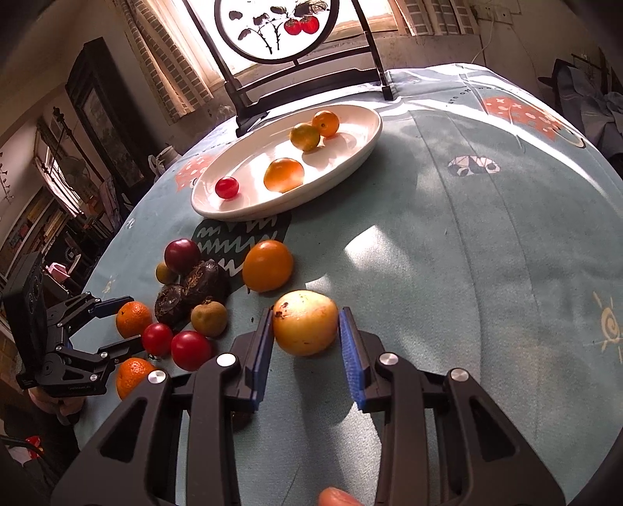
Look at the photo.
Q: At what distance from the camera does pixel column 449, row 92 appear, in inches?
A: 11.2 inches
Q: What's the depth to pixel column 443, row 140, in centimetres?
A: 20.3 centimetres
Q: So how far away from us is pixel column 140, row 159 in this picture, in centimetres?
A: 124.2 centimetres
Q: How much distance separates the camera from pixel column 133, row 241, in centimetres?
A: 36.8 centimetres
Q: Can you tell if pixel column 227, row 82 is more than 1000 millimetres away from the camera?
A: no
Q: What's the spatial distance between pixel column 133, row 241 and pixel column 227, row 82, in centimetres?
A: 41.8 centimetres
